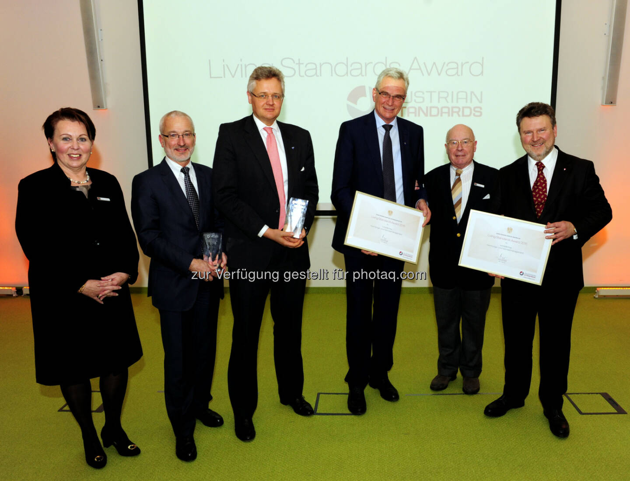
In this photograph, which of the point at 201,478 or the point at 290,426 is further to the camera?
the point at 290,426

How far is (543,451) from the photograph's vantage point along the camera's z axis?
2646 mm

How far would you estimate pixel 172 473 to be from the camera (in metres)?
2.52

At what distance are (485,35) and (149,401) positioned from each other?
4543mm

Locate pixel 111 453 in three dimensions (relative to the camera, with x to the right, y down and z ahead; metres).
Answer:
(-1.10, 1.16, 2.70)

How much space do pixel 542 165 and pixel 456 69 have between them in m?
2.74

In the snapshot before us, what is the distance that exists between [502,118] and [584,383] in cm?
285

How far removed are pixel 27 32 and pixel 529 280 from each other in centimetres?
565

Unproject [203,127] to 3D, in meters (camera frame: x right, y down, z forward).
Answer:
(-1.19, -1.21, 5.33)

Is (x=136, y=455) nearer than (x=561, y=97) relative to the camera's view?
Yes

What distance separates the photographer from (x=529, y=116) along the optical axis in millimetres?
2680

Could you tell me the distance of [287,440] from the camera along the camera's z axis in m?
2.79

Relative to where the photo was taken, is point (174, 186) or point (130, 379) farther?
point (130, 379)

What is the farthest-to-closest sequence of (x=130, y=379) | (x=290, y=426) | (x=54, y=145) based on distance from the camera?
(x=130, y=379), (x=290, y=426), (x=54, y=145)

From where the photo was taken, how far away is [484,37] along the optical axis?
5016mm

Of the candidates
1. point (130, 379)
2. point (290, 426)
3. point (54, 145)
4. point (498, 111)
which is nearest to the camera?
point (54, 145)

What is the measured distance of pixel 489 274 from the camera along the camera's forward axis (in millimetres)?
3088

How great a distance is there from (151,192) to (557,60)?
4.37 metres

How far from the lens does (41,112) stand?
5578 millimetres

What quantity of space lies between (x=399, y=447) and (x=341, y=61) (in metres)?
3.82

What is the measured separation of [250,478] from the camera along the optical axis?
247cm

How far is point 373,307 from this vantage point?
3188 mm

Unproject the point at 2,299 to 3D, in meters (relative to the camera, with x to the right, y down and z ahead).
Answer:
(-3.64, 0.68, 5.80)
